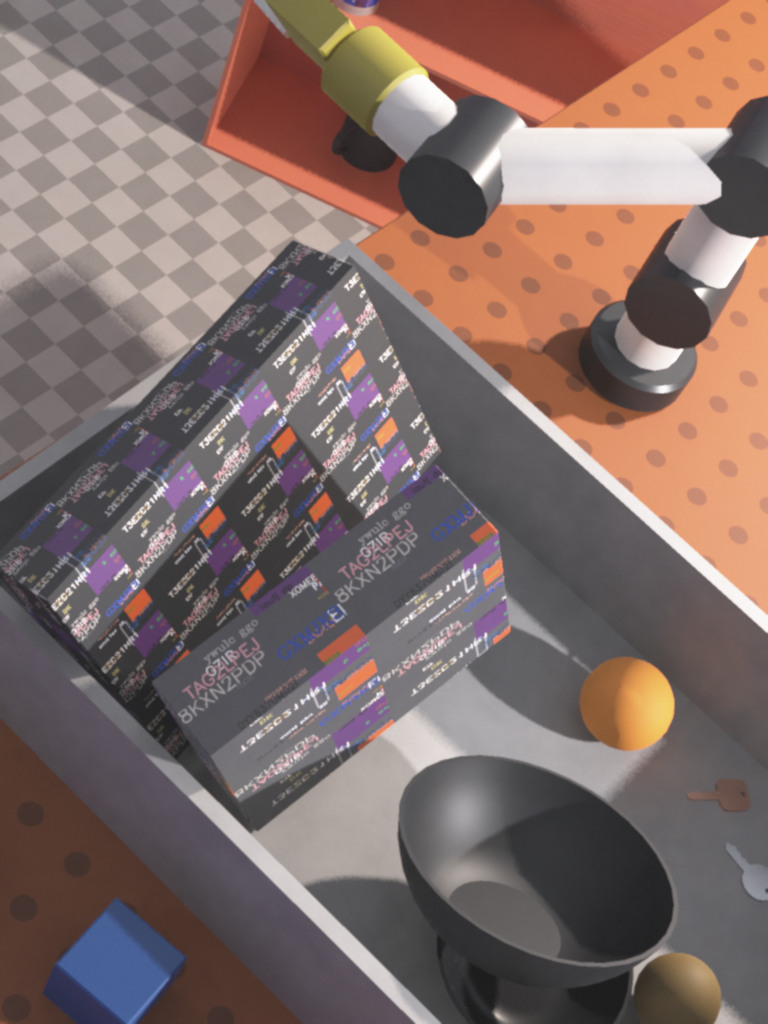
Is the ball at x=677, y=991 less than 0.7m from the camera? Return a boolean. false
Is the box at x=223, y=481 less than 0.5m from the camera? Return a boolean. false
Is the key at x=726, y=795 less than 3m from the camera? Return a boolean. true
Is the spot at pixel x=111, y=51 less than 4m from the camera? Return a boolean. true
